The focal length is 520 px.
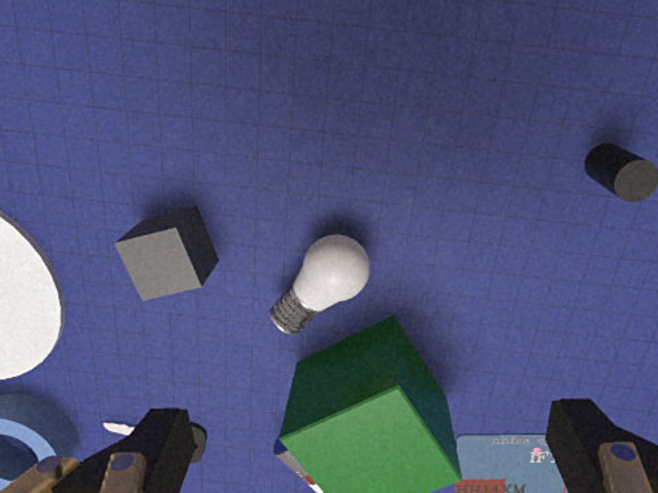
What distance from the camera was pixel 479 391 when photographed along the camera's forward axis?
0.252m

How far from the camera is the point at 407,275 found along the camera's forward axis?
231 millimetres

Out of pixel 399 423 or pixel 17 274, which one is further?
pixel 17 274

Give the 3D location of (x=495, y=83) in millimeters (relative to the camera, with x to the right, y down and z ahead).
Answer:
(63, -62, 198)

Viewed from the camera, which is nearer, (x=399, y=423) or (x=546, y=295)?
(x=399, y=423)

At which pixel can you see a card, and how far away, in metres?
[509, 473], 0.270 metres

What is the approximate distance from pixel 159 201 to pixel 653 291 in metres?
0.219

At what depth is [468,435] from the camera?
10.31 inches

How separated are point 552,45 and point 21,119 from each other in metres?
0.209

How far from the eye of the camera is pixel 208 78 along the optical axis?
20.6 cm

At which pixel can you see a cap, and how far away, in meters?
(622, 172), 0.178 meters

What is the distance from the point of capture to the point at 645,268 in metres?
0.221

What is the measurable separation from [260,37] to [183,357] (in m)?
0.152

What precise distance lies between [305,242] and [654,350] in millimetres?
170

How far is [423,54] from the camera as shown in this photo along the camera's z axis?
196 mm

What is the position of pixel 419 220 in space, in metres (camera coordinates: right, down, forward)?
(0.038, -0.011, 0.221)

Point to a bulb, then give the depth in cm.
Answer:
[322, 282], 20.6 cm

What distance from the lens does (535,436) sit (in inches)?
10.20

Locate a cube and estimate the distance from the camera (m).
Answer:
(168, 254), 0.207 m

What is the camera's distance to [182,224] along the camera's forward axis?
0.684 ft
